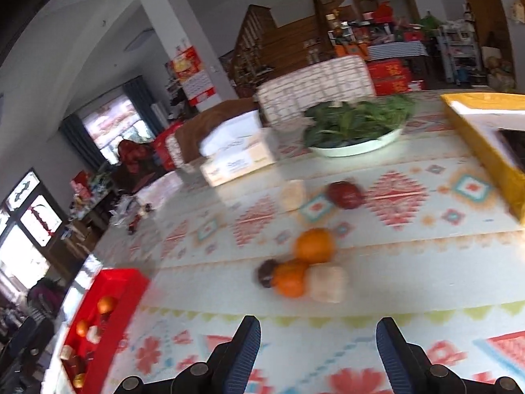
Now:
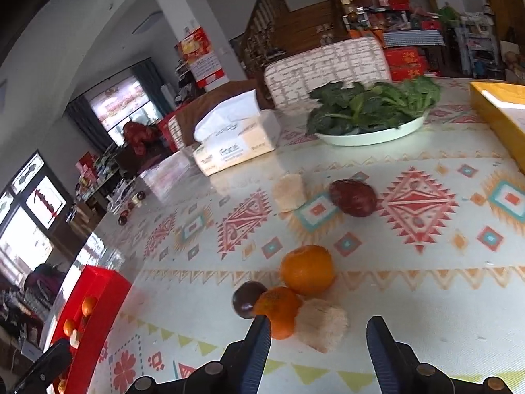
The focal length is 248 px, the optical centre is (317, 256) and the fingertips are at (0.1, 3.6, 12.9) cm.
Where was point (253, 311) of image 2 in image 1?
[273, 280]
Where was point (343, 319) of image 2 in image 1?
[343, 280]
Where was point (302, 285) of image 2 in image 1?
[311, 257]
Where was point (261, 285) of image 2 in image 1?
[278, 261]
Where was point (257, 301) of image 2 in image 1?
[276, 273]
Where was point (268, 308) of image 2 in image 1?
[284, 278]
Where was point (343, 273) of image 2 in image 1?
[341, 249]
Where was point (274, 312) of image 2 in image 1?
[289, 280]
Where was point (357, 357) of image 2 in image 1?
[356, 305]
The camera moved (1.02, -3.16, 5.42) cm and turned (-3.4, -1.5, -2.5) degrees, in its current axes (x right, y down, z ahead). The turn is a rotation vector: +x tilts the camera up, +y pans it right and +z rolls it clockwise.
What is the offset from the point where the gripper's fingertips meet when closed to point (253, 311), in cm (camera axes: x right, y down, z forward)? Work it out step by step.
Match in image 1: (273, 280)
Lens distortion: small
Corrected for the turn = (273, 280) rotated by (3.4, 1.5, 2.5) degrees = (279, 263)
Disparity in y = 263 − 311 = -48 px
Pixels from centre = 263 − 256 = 7 px
Depth = (focal length × move down − pixels from centre × move ahead) ÷ disparity = (248 × (-3.16) − 7 × 5.42) ÷ (-48) = (-783.68 − 37.94) ÷ (-48) = -821.62 ÷ (-48) = 17.1 cm
Right of the camera ≈ -4.6 cm
Down from the camera ≈ 3.9 cm
From the fingertips = (right, down, depth) − fingertips = (-4.6, 3.9, 17.1) − (0.1, 3.6, 12.9) = (-4.7, 0.3, 4.2) cm
Between the fingers? no
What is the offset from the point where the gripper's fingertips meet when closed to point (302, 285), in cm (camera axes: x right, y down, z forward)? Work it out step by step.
Match in image 1: (311, 257)
Lens distortion: small
Corrected for the turn = (311, 257) rotated by (3.4, 1.5, 2.5) degrees = (318, 242)
Disparity in y = 242 − 285 = -43 px
Pixels from centre = 242 − 256 = -14 px
Depth = (focal length × move down − pixels from centre × move ahead) ÷ disparity = (248 × (-3.16) − (-14) × 5.42) ÷ (-43) = (-783.68 − (-75.88)) ÷ (-43) = -707.8 ÷ (-43) = 16.5 cm
Right of the camera = (x − centre x) × depth ÷ focal length = (302 − 317) × 16.5 ÷ 248 = -1.0 cm
Down from the camera = (y − centre y) × depth ÷ focal length = (285 − 256) × 16.5 ÷ 248 = 1.9 cm
From the fingertips = (right, down, depth) − fingertips = (-1.0, 1.9, 16.5) − (0.1, 3.6, 12.9) = (-1.1, -1.7, 3.6) cm
Between the fingers? no
